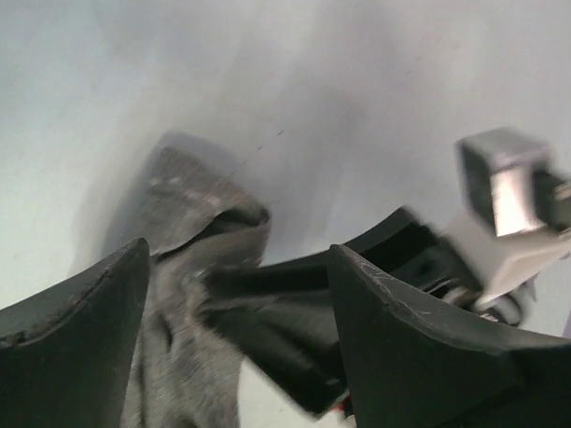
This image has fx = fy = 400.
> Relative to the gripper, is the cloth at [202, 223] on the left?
Yes
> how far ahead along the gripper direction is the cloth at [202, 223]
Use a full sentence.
Measured along the approach axis, the fingertips are short of the cloth at [202, 223] by 4.4 cm.
